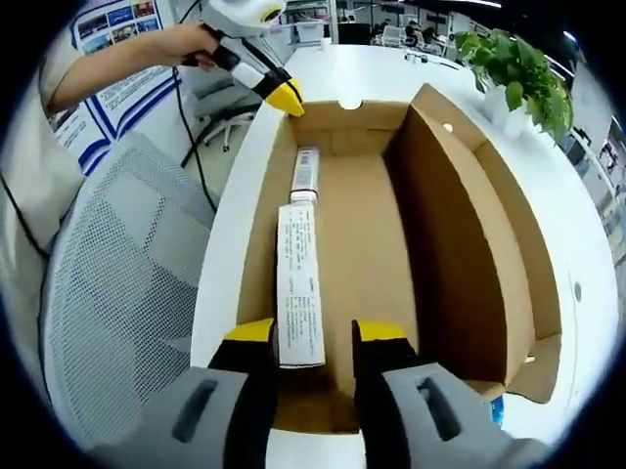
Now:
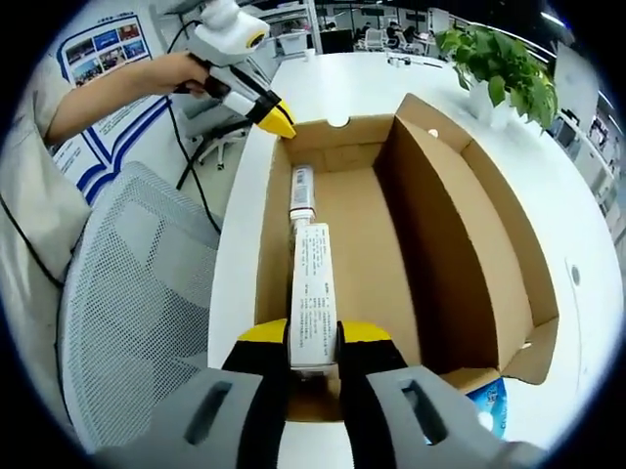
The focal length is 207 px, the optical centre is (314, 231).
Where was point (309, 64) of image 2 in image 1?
[324, 53]
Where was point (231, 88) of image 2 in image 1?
[240, 59]
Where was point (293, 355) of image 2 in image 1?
[282, 354]
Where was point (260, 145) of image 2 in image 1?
[266, 122]
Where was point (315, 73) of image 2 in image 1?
[329, 61]
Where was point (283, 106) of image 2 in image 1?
[293, 84]
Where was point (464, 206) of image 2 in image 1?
[478, 203]
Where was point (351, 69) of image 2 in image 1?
[366, 61]
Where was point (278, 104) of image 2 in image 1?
[288, 80]
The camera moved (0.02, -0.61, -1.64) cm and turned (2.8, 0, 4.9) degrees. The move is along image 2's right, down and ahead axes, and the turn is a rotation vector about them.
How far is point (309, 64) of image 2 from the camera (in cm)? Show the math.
In image 1: (324, 53)
Lens distortion: too large to triangulate
Depth by eye ≈ 84.6 cm
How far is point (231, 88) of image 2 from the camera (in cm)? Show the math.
In image 1: (240, 59)
Lens distortion: too large to triangulate
Depth by eye ≈ 16.7 cm
